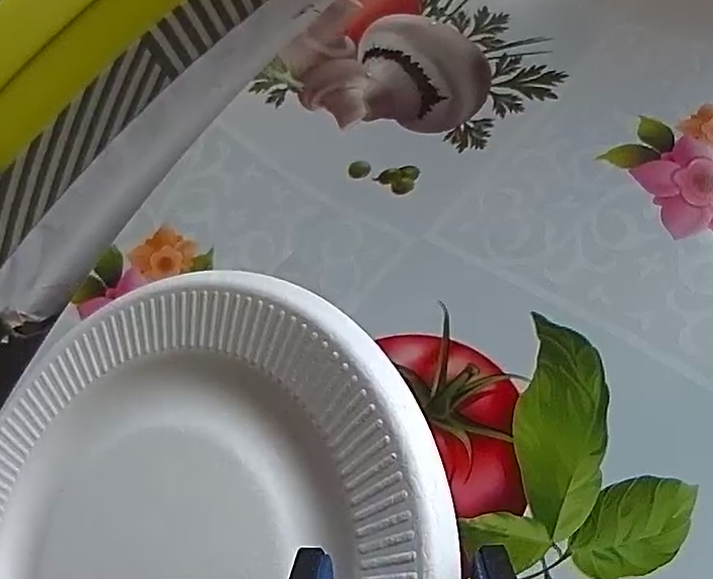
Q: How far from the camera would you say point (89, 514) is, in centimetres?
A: I'd estimate 16.7 centimetres.
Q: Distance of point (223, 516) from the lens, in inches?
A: 5.9 inches, roughly.
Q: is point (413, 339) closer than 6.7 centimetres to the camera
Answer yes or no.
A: No
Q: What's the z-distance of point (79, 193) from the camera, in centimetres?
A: About 30.5 centimetres from the camera.
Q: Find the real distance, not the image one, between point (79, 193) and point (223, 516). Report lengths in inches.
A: About 8.8 inches.
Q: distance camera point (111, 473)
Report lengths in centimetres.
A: It's 17.0 centimetres away.
